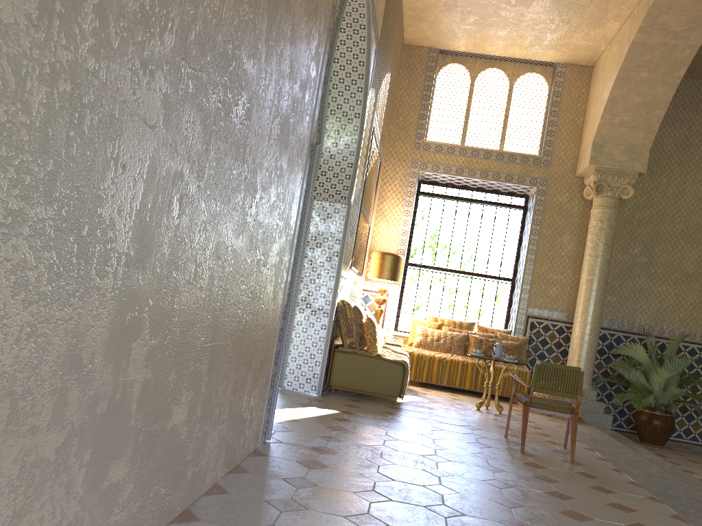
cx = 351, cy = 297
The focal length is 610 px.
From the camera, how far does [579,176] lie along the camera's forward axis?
14189 mm

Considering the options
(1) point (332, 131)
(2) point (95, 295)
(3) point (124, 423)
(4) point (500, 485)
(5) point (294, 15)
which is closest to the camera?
(2) point (95, 295)

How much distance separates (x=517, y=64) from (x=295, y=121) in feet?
36.8

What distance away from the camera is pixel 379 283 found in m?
14.7

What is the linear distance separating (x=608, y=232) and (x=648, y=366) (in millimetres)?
2988

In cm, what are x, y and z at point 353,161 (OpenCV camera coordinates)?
(4, -218, 974)

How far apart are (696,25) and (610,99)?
6.58 ft

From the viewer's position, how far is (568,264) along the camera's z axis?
14.2 meters

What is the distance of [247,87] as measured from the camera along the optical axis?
3.92 meters

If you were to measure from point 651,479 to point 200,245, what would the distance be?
661 cm

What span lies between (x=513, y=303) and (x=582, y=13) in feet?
21.5

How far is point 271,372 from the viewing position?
19.7 ft

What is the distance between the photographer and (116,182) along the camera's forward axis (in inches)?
98.4

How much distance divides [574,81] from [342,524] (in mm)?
13200

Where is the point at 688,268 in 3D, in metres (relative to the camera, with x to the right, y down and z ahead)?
(7.76, -0.65, 13.95)

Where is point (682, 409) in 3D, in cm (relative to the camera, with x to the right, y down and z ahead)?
(758, 259, 1387)

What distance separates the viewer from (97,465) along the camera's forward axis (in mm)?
2730

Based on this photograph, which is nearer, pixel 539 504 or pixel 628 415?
pixel 539 504

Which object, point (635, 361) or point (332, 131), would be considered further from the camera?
point (635, 361)

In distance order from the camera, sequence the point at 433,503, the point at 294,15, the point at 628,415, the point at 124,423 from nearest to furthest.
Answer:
the point at 124,423
the point at 294,15
the point at 433,503
the point at 628,415

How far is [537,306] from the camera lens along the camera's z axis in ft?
46.8

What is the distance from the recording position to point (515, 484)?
6166 mm

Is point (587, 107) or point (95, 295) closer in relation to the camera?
point (95, 295)
